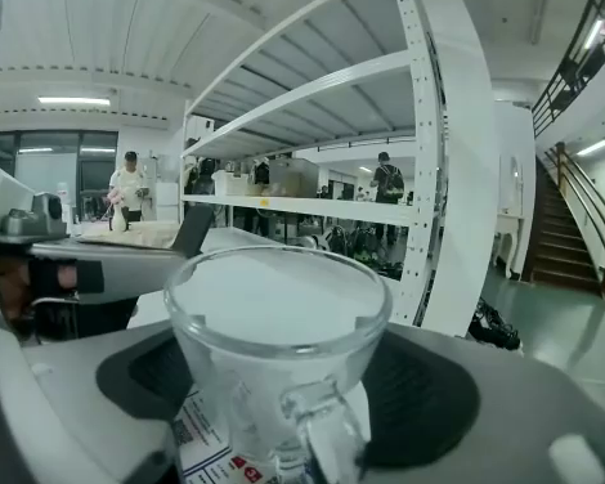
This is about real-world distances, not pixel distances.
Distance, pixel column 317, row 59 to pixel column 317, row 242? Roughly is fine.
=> I get 50 in.
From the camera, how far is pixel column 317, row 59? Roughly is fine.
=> Depth: 33 in.
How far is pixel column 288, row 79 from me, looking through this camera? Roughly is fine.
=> Maybe 41 in.
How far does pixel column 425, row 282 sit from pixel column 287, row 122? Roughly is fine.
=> 42 in
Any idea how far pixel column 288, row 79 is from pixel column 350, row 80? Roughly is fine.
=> I'd say 34 in.
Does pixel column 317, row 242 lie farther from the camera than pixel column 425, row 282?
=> Yes
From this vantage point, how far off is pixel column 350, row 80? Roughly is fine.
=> Somewhere near 18 in.
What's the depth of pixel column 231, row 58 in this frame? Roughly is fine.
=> It's roughly 69 in from the lens.
